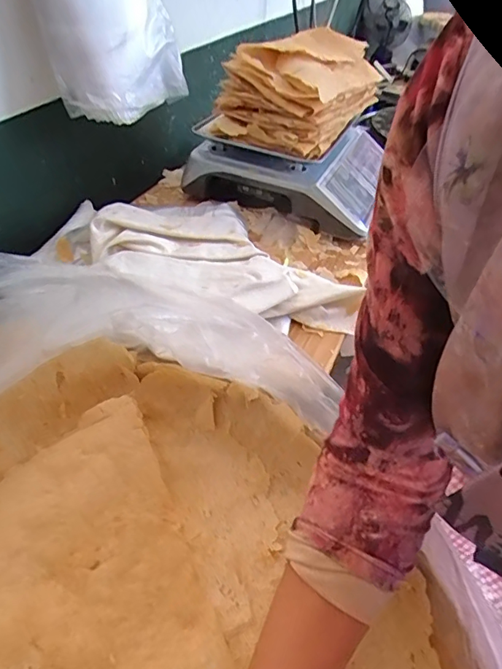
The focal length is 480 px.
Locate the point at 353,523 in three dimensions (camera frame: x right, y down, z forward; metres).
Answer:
(0.072, 0.132, 0.338)

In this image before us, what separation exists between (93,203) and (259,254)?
0.358 m

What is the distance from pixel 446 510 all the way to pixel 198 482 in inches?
12.98

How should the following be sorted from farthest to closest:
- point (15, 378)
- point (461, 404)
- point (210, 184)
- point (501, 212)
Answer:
point (210, 184) → point (15, 378) → point (461, 404) → point (501, 212)

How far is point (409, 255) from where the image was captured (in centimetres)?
26.6

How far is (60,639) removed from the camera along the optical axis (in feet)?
1.247

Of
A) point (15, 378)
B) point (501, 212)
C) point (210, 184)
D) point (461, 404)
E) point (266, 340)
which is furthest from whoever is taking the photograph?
point (210, 184)

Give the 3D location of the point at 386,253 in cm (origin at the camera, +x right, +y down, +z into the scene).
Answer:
(8.0, -4.7, 28.2)

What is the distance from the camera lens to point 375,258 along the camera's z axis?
29.5 cm

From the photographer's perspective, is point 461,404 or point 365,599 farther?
point 365,599

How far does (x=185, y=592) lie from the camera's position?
427 mm

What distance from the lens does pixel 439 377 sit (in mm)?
274

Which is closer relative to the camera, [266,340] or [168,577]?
[168,577]

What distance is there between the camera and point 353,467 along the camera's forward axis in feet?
1.144

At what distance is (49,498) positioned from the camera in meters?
0.441

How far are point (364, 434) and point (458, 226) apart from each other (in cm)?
16.2

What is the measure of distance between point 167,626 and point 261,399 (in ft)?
0.725

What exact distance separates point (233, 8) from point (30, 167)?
0.718 metres

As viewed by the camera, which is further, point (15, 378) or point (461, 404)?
point (15, 378)

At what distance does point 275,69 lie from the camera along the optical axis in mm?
755

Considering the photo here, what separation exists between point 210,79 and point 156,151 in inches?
9.79

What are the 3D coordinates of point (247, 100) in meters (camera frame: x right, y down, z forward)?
(-0.005, -0.373, 0.766)

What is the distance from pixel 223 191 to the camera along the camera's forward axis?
2.807 feet
